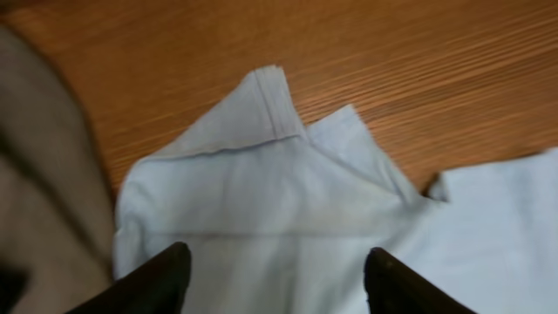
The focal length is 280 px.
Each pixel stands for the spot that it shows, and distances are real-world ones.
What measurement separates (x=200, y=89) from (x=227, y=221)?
0.349ft

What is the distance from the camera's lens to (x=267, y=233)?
0.214 meters

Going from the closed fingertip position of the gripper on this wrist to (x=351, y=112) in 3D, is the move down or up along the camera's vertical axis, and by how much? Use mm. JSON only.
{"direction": "up", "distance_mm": 70}

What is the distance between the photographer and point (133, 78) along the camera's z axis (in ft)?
0.750

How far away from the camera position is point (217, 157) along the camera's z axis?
0.221 m

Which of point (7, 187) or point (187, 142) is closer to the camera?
point (7, 187)

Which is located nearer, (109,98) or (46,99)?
(46,99)

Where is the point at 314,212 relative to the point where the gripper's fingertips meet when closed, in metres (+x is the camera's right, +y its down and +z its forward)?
(0.027, 0.008, 0.121)

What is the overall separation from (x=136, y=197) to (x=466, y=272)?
0.841ft

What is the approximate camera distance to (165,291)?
7.6cm

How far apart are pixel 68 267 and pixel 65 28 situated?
19.5 cm

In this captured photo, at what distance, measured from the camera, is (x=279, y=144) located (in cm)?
22.3

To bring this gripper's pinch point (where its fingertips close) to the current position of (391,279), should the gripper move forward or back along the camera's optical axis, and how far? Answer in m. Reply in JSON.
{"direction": "back", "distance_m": 0.021}

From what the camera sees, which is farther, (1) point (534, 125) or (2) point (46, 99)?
(1) point (534, 125)

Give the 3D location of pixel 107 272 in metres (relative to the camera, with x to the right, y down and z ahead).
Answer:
(-0.107, 0.071, 0.174)

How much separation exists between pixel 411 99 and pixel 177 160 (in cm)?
19.3

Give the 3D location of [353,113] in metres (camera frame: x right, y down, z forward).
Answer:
(0.058, -0.035, 0.227)

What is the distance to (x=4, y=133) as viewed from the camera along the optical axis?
6.60 inches

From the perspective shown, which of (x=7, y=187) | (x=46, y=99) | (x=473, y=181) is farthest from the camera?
(x=473, y=181)

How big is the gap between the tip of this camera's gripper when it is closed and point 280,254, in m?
0.123

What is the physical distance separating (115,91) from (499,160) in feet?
1.028

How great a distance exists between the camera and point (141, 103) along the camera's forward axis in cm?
22.6

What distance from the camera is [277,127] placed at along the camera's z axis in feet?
0.737

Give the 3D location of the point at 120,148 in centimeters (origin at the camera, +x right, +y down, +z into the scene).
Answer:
(-12.5, -0.7, 22.0)

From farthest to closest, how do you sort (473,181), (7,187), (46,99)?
(473,181)
(46,99)
(7,187)

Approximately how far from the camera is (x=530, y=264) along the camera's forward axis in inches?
8.43

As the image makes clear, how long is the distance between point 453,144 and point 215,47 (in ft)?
0.684
